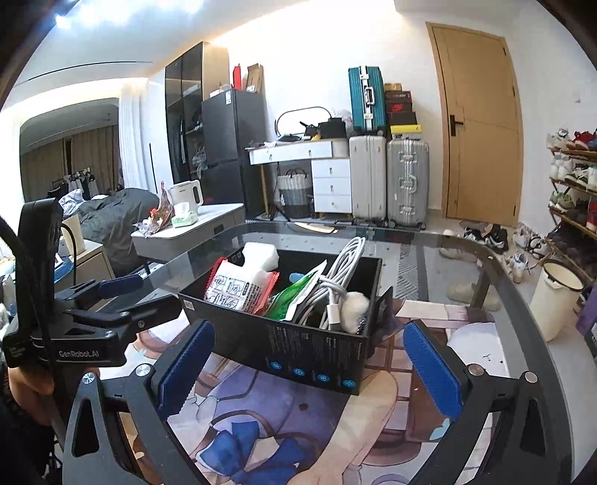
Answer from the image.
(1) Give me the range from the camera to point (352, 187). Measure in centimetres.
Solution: ~183.1 centimetres
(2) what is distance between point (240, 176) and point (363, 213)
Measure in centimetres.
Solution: ~126.2 centimetres
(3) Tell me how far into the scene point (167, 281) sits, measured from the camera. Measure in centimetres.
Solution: ~37.8 centimetres
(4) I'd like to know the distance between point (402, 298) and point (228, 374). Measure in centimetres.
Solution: ~23.7 centimetres
